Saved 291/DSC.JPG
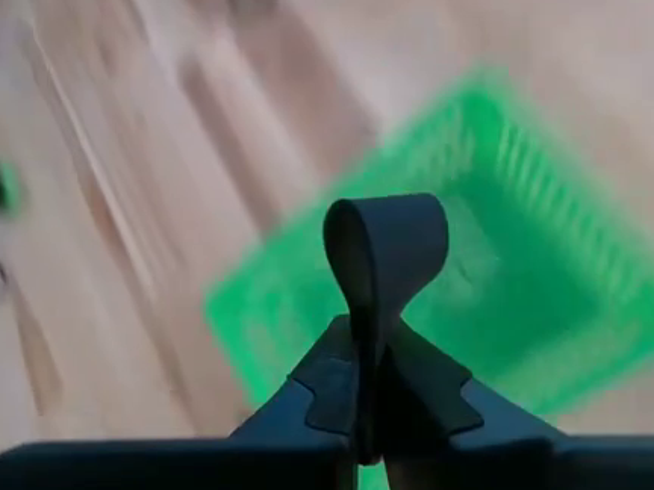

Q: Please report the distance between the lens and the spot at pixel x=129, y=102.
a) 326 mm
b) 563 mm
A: a
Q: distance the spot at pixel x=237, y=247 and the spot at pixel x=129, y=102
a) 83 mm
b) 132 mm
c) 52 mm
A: b
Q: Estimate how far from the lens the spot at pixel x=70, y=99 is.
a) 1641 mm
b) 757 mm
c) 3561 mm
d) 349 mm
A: d
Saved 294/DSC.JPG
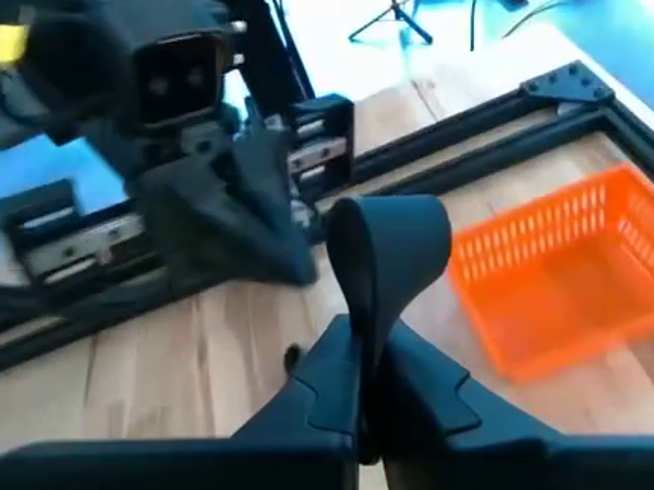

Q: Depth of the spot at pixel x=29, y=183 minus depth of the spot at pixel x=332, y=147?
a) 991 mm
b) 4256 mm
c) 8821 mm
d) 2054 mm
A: d
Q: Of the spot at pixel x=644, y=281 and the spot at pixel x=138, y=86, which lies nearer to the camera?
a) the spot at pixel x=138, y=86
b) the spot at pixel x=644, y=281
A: a
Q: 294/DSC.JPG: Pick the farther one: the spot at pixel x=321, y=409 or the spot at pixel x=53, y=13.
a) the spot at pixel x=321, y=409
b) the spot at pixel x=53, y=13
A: b
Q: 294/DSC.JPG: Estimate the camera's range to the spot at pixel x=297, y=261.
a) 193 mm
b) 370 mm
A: a
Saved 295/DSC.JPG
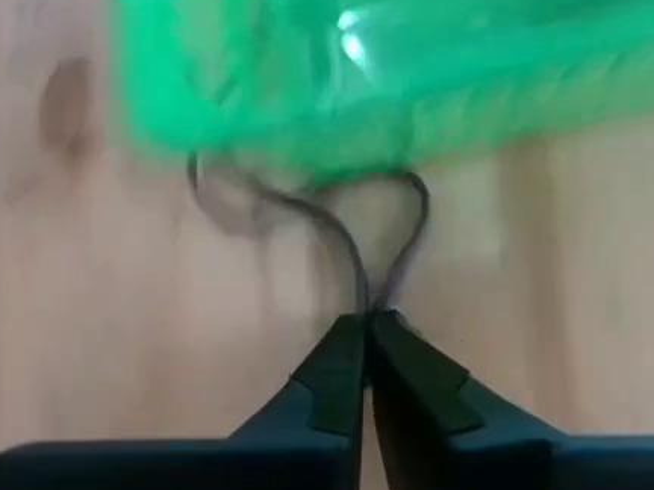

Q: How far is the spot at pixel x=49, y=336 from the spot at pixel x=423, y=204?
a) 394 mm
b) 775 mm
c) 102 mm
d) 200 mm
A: c
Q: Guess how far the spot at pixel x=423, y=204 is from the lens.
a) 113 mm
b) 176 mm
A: a
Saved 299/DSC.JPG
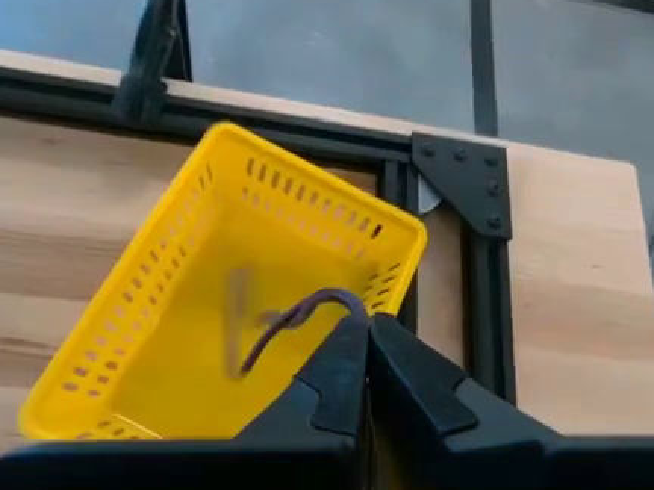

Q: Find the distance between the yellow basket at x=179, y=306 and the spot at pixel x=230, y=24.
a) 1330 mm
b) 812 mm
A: a
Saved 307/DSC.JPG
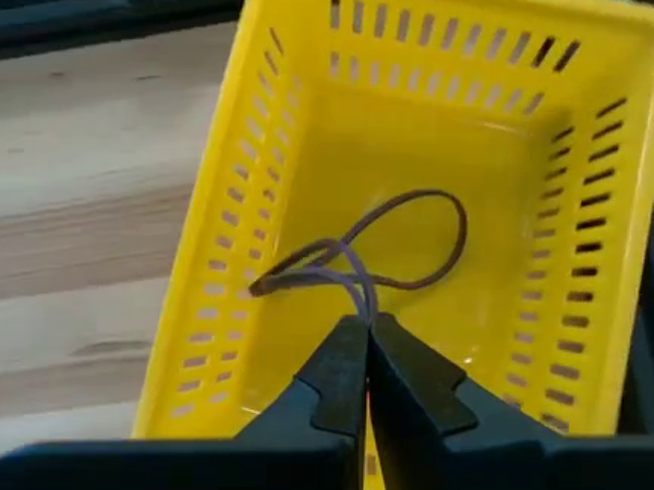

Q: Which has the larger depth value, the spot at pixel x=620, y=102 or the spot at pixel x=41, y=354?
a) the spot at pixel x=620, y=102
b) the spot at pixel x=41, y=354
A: b
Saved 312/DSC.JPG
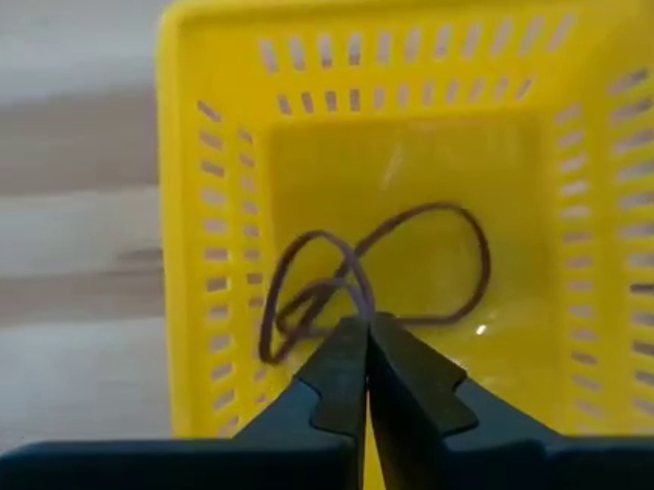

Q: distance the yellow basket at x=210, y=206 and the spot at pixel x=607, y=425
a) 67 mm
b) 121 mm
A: b
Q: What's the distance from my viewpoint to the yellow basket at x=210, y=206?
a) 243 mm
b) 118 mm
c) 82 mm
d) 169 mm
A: b
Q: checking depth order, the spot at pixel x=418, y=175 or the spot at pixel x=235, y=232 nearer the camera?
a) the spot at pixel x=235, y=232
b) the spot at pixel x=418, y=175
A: a
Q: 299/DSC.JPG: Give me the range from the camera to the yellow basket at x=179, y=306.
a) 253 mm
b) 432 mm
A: a
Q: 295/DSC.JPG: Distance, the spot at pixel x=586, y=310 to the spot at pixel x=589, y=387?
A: 16 mm
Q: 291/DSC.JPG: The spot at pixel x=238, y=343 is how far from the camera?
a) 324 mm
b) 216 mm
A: b
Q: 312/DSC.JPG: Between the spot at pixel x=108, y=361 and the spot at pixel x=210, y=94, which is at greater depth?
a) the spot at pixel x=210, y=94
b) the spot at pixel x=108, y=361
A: b
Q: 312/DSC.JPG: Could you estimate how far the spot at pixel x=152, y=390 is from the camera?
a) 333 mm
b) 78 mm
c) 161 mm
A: c
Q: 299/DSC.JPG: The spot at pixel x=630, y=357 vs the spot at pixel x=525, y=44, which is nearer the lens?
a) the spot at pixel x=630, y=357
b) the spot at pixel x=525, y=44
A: a
